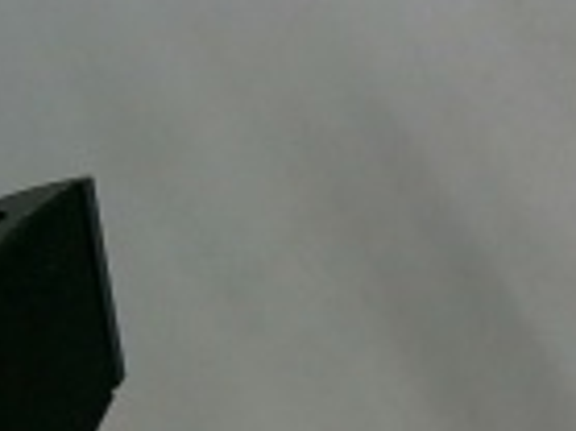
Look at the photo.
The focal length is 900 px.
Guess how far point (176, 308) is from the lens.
About 211 millimetres
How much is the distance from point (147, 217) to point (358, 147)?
About 50 millimetres
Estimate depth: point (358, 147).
About 206 millimetres
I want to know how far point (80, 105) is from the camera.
About 215 millimetres
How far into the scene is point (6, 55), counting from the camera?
About 218 millimetres
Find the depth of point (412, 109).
About 204 millimetres
